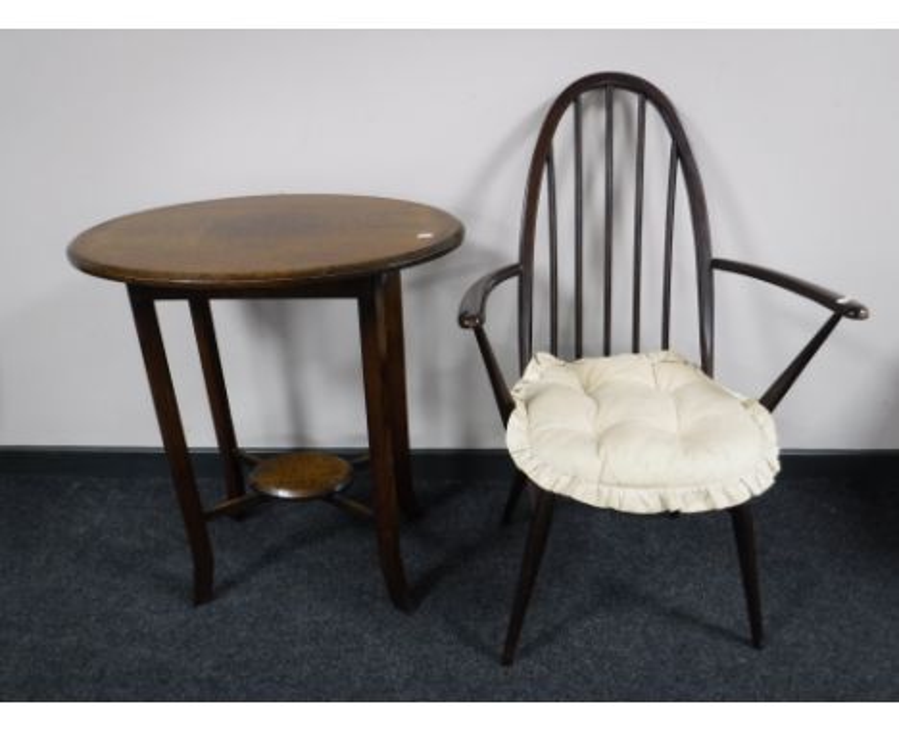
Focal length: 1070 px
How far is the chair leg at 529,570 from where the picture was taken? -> 1.77 metres
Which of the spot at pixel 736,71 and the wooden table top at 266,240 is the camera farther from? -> the spot at pixel 736,71
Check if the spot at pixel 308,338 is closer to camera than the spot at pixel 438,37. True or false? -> false
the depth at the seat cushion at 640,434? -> 1.70 metres
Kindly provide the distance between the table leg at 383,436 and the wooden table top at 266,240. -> 0.38 metres
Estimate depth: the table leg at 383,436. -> 1.82 metres
